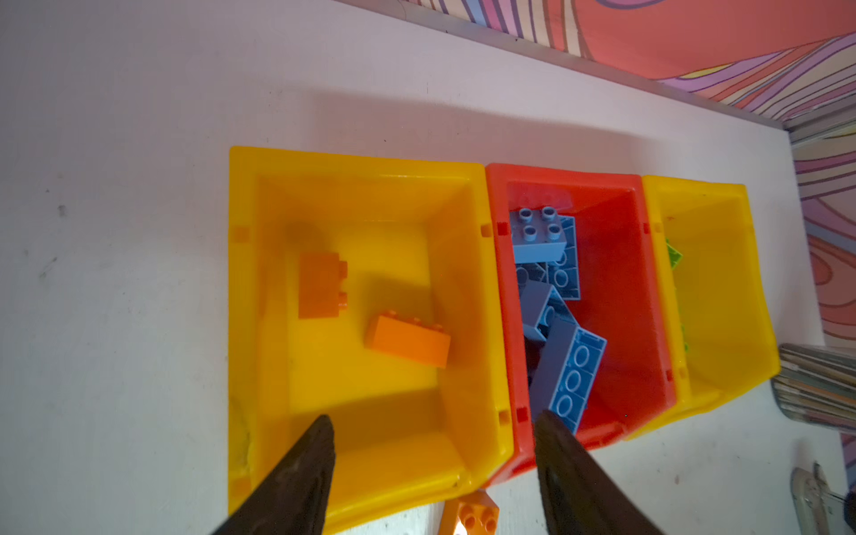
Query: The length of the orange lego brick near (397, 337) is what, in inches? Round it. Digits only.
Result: 2
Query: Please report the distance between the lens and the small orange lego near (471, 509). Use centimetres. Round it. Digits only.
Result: 20
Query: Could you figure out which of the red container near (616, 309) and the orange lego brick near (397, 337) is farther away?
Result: red container
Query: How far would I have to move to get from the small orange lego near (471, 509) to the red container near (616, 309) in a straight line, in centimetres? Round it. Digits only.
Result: 16
